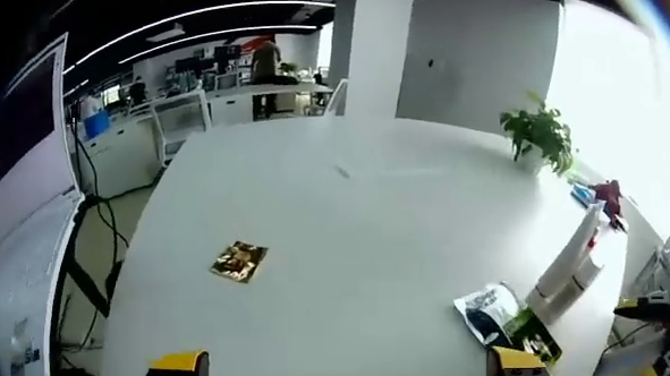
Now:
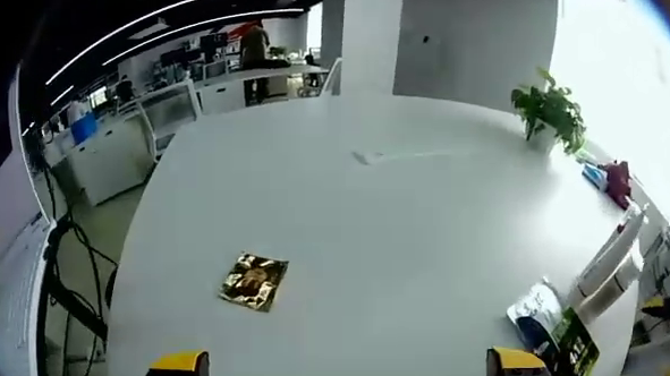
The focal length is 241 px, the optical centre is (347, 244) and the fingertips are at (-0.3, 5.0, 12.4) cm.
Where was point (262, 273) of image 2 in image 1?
[247, 255]
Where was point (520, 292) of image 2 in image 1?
[472, 288]
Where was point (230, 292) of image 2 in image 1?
[219, 268]
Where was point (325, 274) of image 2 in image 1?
[299, 260]
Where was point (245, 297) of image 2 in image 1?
[231, 272]
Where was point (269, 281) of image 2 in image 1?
[251, 261]
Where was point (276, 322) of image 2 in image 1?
[254, 293]
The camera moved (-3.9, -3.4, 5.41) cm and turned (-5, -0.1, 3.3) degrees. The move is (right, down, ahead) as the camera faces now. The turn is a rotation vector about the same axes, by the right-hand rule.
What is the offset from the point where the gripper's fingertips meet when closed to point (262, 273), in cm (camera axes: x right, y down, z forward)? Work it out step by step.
In image 1: (247, 255)
Lens distortion: small
Corrected for the turn = (247, 255) rotated by (5, 0.1, -3.3) degrees = (248, 240)
Disparity in y = 240 - 273 = -33 px
Pixels from centre = 240 - 244 = -4 px
Depth = (focal length * move down - pixels from centre * move ahead) / disparity = (241 * (-3.4) - (-4) * 5.41) / (-33) = (-819.4 - (-21.64)) / (-33) = -797.76 / (-33) = 24.2 cm
Right of the camera ~ -9.0 cm
Down from the camera ~ 3.1 cm
From the fingertips = (right, down, depth) - fingertips = (-9.0, 3.1, 24.2) - (-0.3, 5.0, 12.4) = (-8.7, -1.9, 11.8) cm
Between the fingers? no
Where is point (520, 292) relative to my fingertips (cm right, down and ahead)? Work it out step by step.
In image 1: (472, 288)
Lens distortion: too large to triangulate
Estimated depth ~ 24.0 cm
Right of the camera ~ 21.8 cm
Down from the camera ~ 6.0 cm
From the fingertips = (right, down, depth) - fingertips = (21.8, 6.0, 24.0) - (-0.3, 5.0, 12.4) = (22.1, 1.0, 11.6) cm
Between the fingers? no
